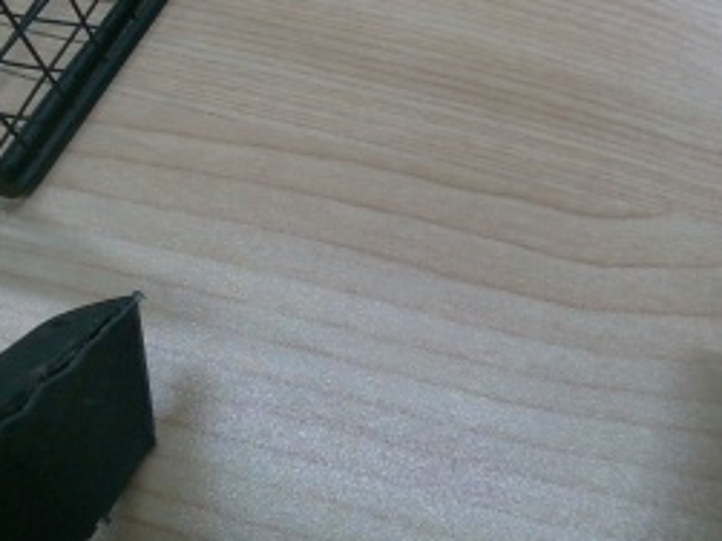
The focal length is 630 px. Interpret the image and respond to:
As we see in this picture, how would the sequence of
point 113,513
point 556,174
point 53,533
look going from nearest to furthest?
point 53,533
point 113,513
point 556,174

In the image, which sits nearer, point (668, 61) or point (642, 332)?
point (642, 332)

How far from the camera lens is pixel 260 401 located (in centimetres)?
9.9

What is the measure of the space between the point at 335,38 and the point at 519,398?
0.281 feet

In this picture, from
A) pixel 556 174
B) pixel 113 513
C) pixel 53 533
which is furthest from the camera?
pixel 556 174

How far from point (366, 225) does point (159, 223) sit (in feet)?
0.124

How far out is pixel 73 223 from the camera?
0.384 feet

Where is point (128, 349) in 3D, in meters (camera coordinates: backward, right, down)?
(-0.079, -0.029, 0.010)

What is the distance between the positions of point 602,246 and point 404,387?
0.044 m

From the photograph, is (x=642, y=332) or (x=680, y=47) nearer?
(x=642, y=332)

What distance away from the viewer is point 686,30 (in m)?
0.133

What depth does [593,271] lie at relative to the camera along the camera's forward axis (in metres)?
0.106

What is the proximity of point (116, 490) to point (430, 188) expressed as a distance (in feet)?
0.235

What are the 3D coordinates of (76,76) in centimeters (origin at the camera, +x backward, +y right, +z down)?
(-12.9, -5.7, -3.9)

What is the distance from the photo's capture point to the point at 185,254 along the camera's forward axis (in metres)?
0.113

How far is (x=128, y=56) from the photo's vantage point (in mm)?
136

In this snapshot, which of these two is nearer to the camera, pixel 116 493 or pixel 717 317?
pixel 116 493

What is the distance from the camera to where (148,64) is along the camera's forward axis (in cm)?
13.5

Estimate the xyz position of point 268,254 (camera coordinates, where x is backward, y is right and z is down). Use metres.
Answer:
(-0.112, -0.016, -0.003)

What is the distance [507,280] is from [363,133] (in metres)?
0.041

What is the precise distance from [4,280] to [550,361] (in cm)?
9.4

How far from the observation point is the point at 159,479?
3.72 inches

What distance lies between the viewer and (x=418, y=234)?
0.112 meters
